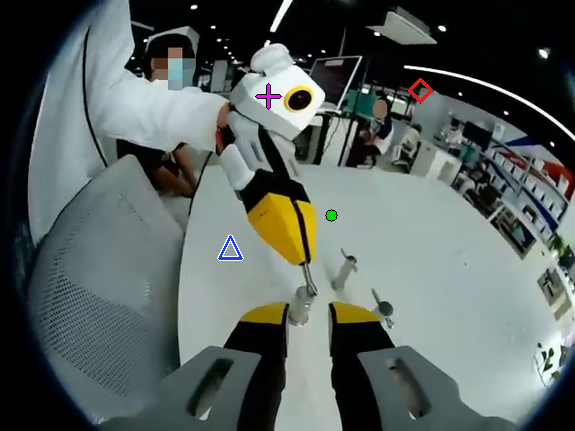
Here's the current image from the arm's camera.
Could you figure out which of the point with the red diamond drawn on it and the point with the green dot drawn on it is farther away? As for the point with the red diamond drawn on it and the point with the green dot drawn on it, the farther away is the point with the red diamond drawn on it.
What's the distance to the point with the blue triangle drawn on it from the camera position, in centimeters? The camera sees the point with the blue triangle drawn on it at a depth of 28.9 cm.
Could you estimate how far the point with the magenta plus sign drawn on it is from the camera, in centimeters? Seen from the camera, the point with the magenta plus sign drawn on it lies at a depth of 13.5 cm.
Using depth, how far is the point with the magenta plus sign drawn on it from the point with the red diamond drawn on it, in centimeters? The distance from the point with the magenta plus sign drawn on it to the point with the red diamond drawn on it is 599.7 cm.
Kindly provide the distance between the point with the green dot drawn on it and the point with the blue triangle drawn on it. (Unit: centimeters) The direct distance between the point with the green dot drawn on it and the point with the blue triangle drawn on it works out to 21.7 cm.
